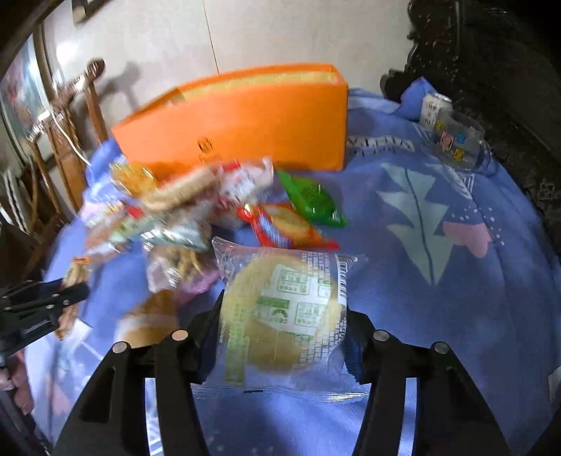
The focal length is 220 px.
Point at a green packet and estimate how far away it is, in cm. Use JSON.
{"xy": [308, 198], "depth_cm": 18.9}
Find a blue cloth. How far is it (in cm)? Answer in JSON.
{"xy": [462, 268], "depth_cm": 15.3}
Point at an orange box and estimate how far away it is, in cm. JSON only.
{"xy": [287, 113], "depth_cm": 20.3}
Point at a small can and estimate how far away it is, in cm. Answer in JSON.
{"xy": [433, 102], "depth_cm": 26.0}
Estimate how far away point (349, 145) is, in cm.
29.8
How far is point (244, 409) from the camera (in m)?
0.113
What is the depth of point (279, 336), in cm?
8.6
